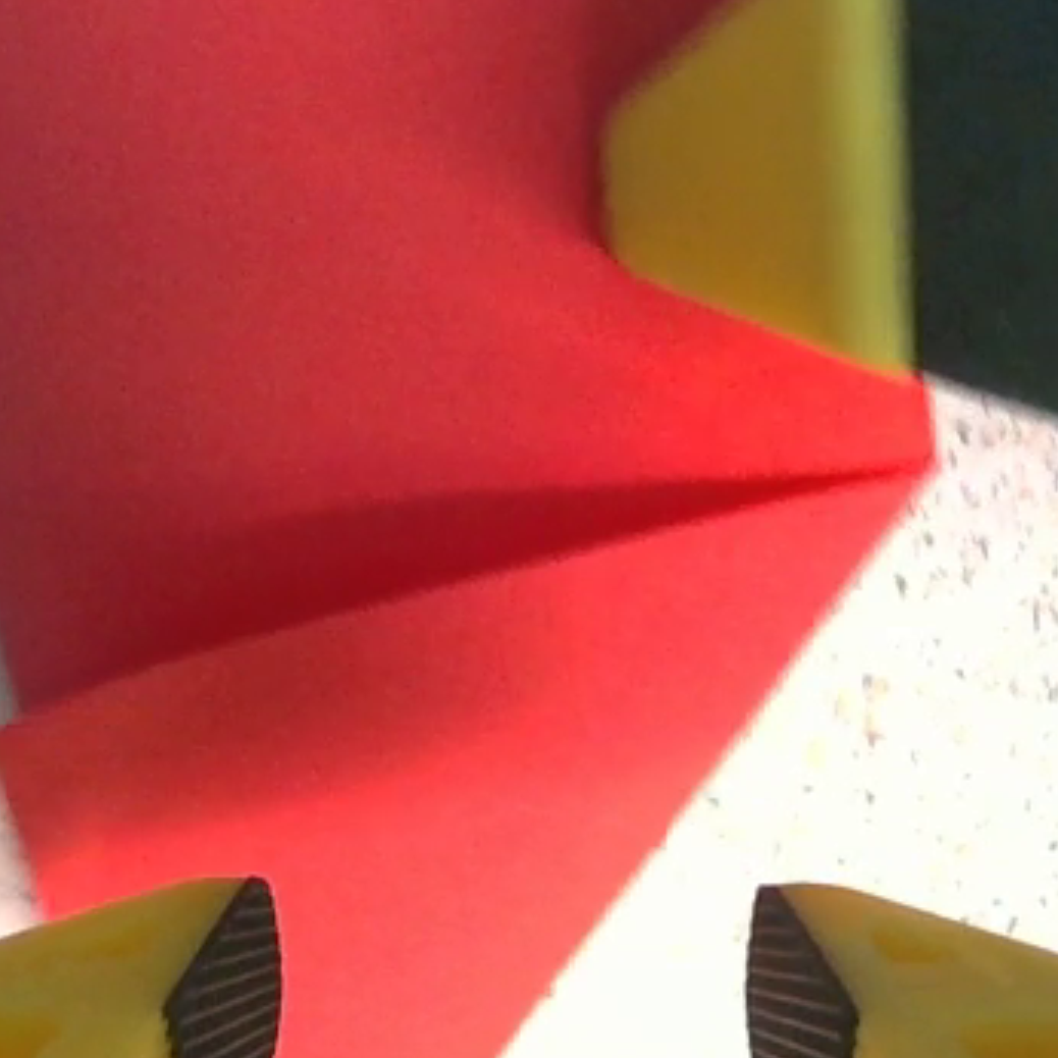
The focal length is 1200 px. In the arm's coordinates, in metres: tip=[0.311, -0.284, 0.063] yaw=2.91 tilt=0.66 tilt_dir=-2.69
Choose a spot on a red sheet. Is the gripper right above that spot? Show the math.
Red sheet: pixel (240, 62)
Where the gripper would land: (294, 777)
Gap right in the image: about -0.006 m
Gap up in the image: about 0.079 m
Image right, in the arm's axes = (cos(yaw), sin(yaw)) = (cos(2.91), sin(2.91)) = (-0.973, 0.230)
Image up, in the arm's axes = (-sin(yaw), cos(yaw)) = (-0.230, -0.973)
Move = gap right * image right + gap up * image up = -0.006 * (-0.973, 0.230) + 0.079 * (-0.230, -0.973) = (-0.012, -0.078) m
New position = tip + move = (0.311, -0.284) + (-0.012, -0.078) = (0.299, -0.362) m
Distance to move = sqrt((-0.012)^2 + (-0.078)^2) = 0.079 m
Lined up (within 0.02 m)? 0.079 >= 0.02, so no
